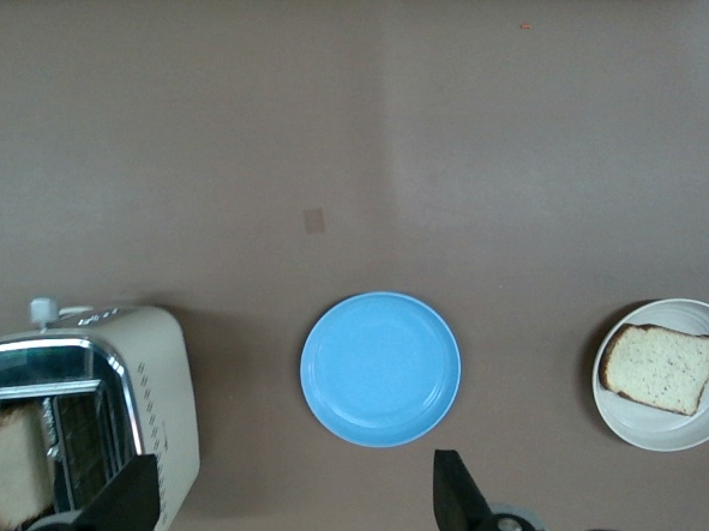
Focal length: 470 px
Question: From the camera's perspective, if the gripper moves sideways to knock the toaster aside, is the gripper side farthest from the toaster its right or left?
Answer: right

Question: To separate the toaster from the gripper, is it good advice to move the toaster toward the camera image's right?
Answer: no

